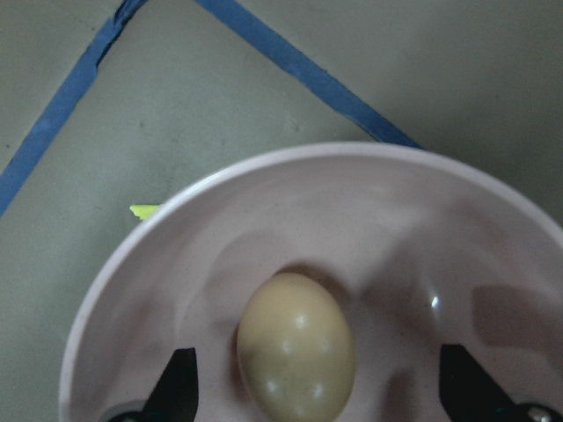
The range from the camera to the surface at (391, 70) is 16.4 centimetres.
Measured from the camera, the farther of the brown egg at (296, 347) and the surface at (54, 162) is the surface at (54, 162).
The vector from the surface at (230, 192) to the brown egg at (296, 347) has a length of 6.4 centimetres.
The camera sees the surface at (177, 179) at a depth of 17.1 centimetres.
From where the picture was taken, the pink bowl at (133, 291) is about 12.1 centimetres away.
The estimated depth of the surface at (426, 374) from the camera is 16.1 centimetres.
